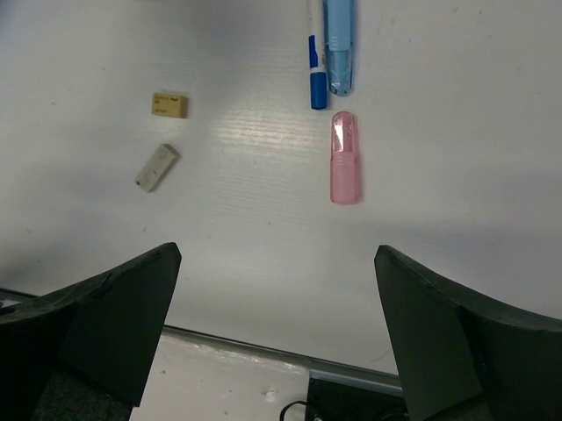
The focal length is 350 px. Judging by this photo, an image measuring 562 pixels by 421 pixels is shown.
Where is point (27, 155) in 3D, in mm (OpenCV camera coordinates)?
(-313, -63, 408)

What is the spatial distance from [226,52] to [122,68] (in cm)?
12.0

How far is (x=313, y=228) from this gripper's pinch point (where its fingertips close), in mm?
196

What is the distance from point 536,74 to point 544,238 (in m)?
0.140

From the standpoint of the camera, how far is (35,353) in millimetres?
68

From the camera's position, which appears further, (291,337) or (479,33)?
(291,337)

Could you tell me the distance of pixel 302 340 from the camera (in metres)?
0.363

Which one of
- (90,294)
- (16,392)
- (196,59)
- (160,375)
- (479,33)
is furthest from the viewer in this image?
(160,375)

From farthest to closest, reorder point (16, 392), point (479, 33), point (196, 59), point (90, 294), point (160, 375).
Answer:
point (160, 375), point (196, 59), point (479, 33), point (90, 294), point (16, 392)

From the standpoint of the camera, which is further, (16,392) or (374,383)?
(374,383)

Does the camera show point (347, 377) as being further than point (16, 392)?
Yes

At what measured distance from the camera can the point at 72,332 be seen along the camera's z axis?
7.9 cm

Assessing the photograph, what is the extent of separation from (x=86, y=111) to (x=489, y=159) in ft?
1.362

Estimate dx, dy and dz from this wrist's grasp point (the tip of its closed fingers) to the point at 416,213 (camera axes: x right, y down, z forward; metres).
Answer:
(0.125, -0.014, 0.170)

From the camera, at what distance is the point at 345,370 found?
358 mm

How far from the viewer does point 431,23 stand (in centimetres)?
29.4

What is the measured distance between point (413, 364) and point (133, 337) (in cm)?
8.8

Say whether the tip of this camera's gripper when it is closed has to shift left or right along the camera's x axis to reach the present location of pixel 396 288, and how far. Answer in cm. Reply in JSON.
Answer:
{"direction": "right", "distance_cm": 4.4}

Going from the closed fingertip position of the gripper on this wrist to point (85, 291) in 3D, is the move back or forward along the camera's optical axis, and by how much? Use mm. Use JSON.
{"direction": "back", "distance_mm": 58}

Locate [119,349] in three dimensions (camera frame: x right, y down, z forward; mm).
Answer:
(-50, 42, 101)

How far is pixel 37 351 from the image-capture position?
68 mm

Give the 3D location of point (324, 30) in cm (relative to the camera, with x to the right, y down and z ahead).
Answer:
(3.2, -15.8, 30.5)

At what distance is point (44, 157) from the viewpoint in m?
0.403

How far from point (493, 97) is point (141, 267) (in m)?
0.307

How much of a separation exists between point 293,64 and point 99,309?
0.290 m

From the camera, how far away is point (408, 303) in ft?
0.355

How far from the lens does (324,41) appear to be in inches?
12.02
